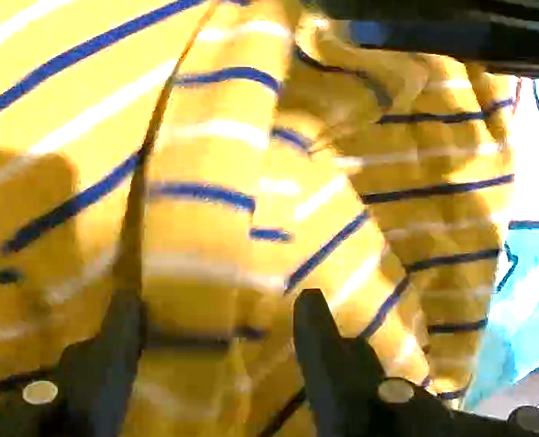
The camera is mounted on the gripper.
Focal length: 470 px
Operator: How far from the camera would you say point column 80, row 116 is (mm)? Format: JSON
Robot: {"result_mm": 145}
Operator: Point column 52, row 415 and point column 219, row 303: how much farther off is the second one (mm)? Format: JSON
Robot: {"result_mm": 65}
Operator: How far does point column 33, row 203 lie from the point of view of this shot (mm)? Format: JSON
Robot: {"result_mm": 140}
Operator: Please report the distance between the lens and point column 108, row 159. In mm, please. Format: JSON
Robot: {"result_mm": 149}
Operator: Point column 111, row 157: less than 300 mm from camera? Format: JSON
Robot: {"result": true}
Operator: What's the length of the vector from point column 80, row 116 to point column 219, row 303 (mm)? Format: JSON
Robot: {"result_mm": 76}
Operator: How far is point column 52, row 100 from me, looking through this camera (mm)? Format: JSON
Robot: {"result_mm": 141}
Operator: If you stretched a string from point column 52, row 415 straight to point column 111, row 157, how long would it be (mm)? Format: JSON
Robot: {"result_mm": 96}
